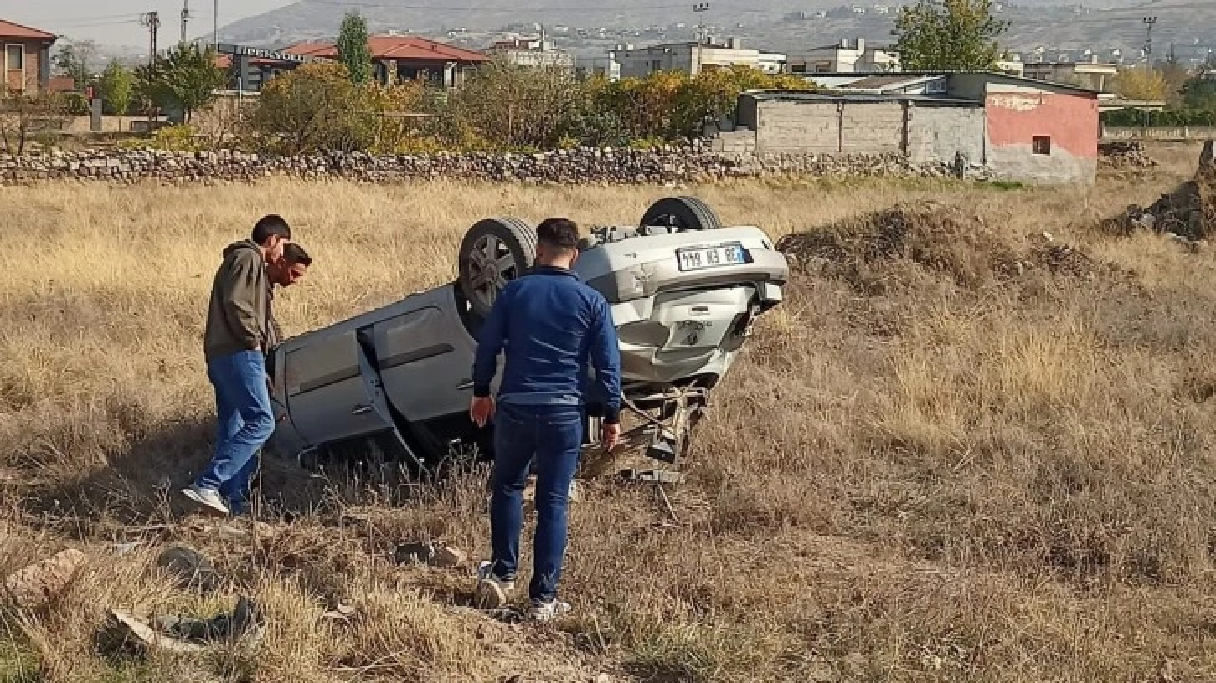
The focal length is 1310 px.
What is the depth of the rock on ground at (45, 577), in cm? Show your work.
Edges: (7, 596), (86, 558)
Actual span ≈ 33.7 cm
Span in the image = √((86 - 7)² + (596 - 558)²) = 88 px
Distance from the camera = focal length × actual span / span in the image = 1310 × 33.7 / 88 = 501.7 cm
